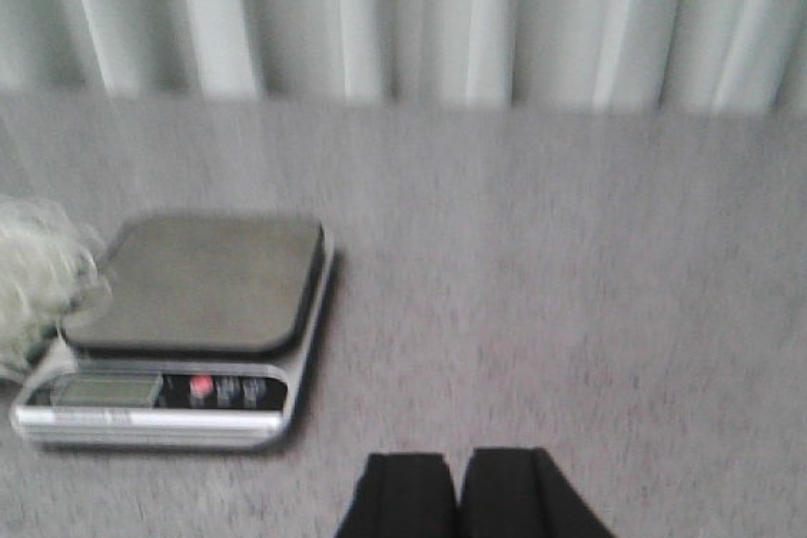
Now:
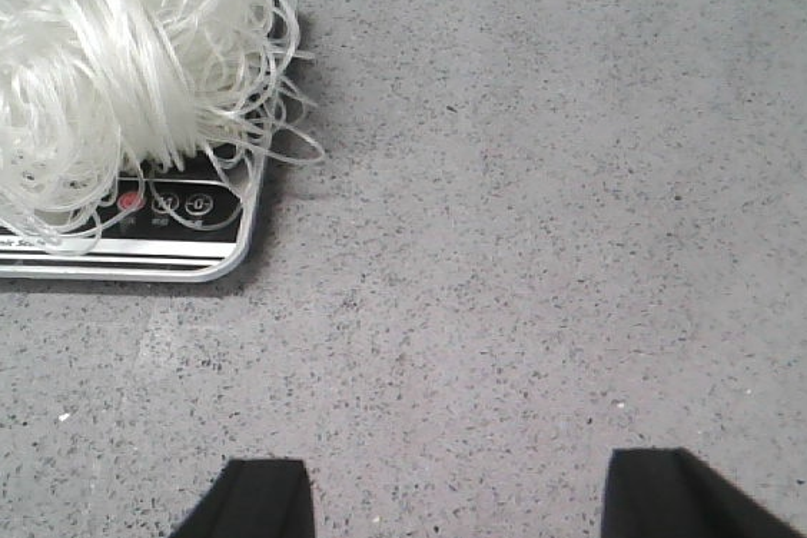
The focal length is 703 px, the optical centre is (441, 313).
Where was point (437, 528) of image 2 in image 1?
out of view
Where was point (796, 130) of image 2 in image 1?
[728, 331]
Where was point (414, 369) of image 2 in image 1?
hidden
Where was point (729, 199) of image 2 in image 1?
[677, 383]
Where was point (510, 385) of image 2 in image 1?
hidden
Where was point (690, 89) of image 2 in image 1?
[642, 300]
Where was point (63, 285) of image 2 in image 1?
[139, 451]
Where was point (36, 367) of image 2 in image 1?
[112, 515]
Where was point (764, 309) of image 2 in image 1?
[710, 469]
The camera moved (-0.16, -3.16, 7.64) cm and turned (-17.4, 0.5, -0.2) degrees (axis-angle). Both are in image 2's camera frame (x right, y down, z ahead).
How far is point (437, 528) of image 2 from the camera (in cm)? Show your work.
Match in image 1: out of view, so can't triangulate
Estimated depth ≈ 25.8 cm
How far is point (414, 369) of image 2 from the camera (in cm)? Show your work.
Match in image 1: hidden, so can't triangulate
Estimated depth ≈ 29.4 cm
